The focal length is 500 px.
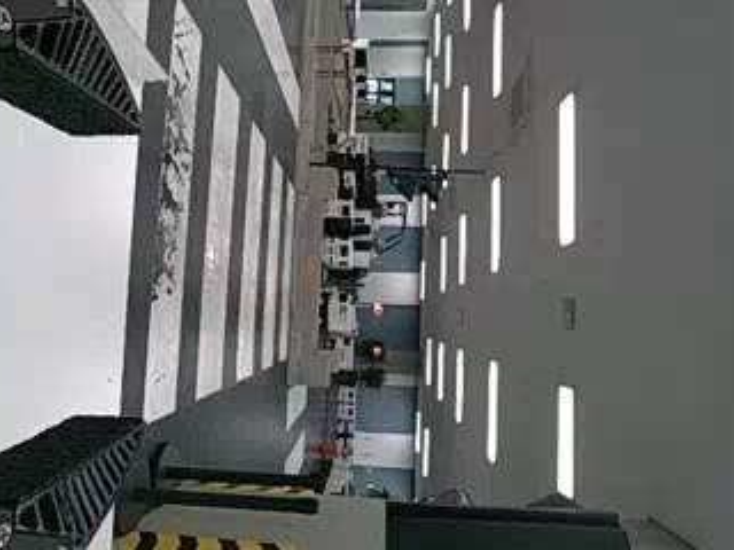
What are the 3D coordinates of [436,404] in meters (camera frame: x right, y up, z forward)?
(1.528, -2.883, 11.243)

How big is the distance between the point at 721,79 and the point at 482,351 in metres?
5.201

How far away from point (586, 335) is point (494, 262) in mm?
3018

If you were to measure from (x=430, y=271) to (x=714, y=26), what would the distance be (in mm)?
9544

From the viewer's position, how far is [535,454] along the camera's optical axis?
15.969 feet

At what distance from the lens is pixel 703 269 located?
2.570 metres

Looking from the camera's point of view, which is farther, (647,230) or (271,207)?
(271,207)

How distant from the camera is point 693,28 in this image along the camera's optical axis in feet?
8.935

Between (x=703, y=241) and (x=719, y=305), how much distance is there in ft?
1.102

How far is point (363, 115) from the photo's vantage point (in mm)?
12491

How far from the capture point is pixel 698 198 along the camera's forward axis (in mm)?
2634

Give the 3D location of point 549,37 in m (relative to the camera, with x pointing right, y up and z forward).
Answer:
(1.777, 2.333, 5.006)

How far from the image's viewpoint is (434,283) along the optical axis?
11.997 metres

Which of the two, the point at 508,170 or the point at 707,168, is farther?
the point at 508,170

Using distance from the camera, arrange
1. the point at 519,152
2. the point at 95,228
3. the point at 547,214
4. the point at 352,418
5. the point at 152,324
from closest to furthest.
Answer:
1. the point at 95,228
2. the point at 152,324
3. the point at 547,214
4. the point at 519,152
5. the point at 352,418

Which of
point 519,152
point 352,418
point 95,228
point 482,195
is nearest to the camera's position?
point 95,228

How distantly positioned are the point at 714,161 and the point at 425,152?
1005.3cm

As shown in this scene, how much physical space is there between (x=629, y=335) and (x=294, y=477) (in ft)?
7.292

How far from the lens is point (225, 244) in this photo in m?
3.626

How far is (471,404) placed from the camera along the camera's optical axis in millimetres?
7750

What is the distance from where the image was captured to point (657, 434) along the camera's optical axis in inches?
113.75

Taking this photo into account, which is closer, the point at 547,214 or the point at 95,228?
the point at 95,228

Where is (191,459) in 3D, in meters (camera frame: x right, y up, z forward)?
(-1.113, -1.171, 3.070)
